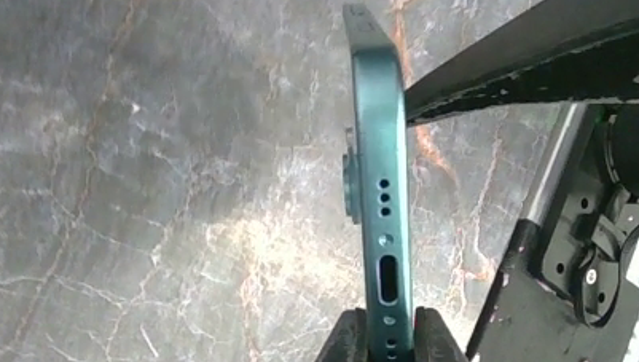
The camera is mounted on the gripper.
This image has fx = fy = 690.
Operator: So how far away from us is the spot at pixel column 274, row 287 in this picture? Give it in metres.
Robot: Around 0.291 metres.
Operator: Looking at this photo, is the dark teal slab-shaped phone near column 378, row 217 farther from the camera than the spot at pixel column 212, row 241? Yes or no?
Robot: No.
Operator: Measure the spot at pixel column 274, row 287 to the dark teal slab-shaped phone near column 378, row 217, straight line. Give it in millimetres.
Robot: Around 189 millimetres.
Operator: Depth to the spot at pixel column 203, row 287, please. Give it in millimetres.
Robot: Around 277 millimetres.
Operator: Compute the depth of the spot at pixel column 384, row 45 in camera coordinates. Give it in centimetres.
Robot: Around 10.8 centimetres.
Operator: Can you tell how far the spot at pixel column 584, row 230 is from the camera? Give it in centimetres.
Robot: Around 37.0 centimetres.
